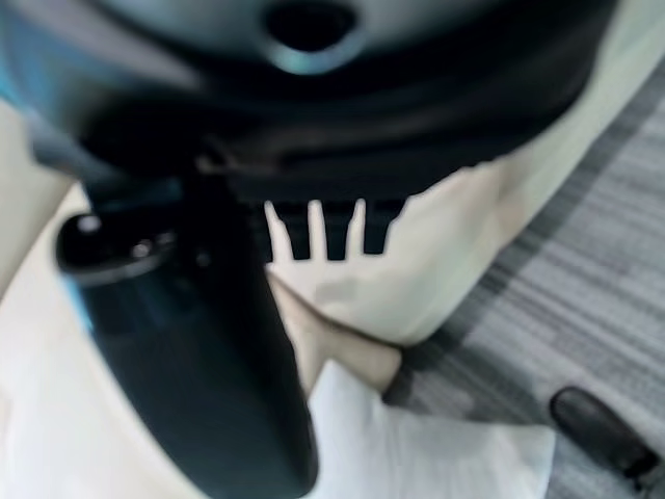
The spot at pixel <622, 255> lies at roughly 23.6 inches from the camera.
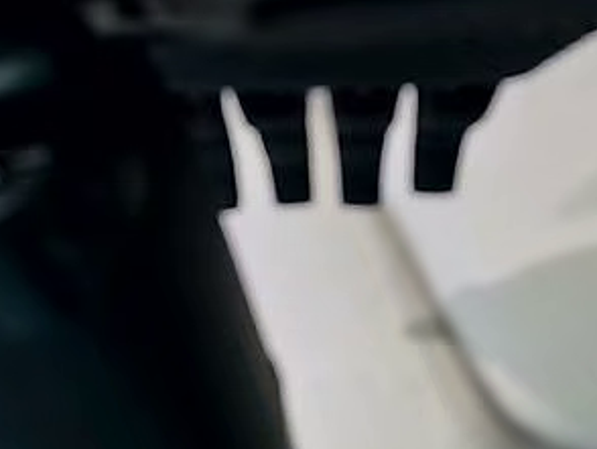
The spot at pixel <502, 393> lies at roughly 11.2 inches from the camera.
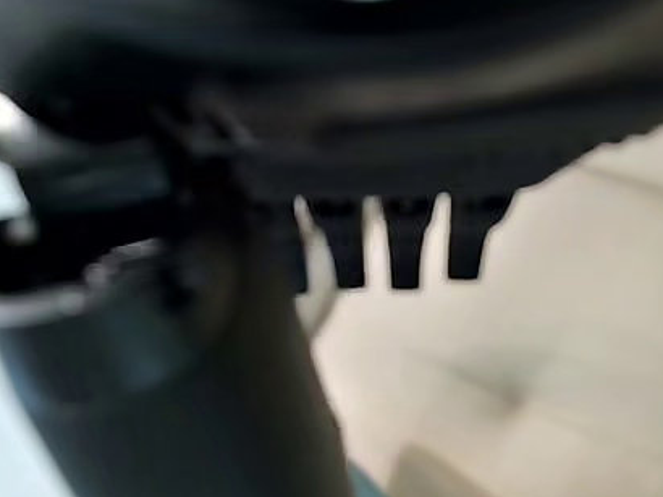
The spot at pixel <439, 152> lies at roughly 2.5 inches from the camera.
